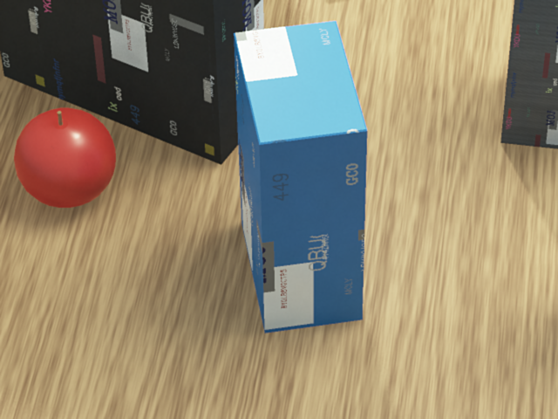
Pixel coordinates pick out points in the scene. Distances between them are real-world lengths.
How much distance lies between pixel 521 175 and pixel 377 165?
0.09 m

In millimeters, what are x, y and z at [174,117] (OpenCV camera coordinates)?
(-67, -59, 1271)

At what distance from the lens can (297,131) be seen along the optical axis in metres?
1.07

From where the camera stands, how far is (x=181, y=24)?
1206 mm

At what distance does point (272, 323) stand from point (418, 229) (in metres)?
0.12

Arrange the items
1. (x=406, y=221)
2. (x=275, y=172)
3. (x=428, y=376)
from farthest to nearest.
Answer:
1. (x=406, y=221)
2. (x=428, y=376)
3. (x=275, y=172)

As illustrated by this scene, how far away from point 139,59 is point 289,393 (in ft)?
0.81

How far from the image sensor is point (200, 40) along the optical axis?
1.21 m

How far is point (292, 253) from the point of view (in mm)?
1132

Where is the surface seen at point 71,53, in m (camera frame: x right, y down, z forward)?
(-0.136, -0.102, 1.284)

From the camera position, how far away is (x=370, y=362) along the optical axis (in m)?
1.16

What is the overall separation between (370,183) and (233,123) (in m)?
0.10

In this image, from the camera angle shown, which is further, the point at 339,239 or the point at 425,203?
the point at 425,203

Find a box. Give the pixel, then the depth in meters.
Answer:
[301,175], 1.087 meters

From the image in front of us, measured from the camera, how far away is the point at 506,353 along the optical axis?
1167 mm

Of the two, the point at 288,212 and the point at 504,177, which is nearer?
the point at 288,212

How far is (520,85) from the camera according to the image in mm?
1249

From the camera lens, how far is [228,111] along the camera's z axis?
1257 millimetres
